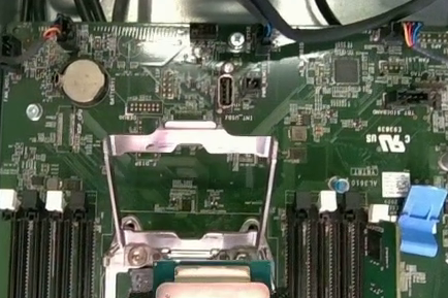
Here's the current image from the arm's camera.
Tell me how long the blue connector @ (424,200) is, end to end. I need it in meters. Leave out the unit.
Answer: 0.031
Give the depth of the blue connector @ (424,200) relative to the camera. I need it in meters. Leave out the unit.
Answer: 0.179
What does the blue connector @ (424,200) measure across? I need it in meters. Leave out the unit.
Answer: 0.016
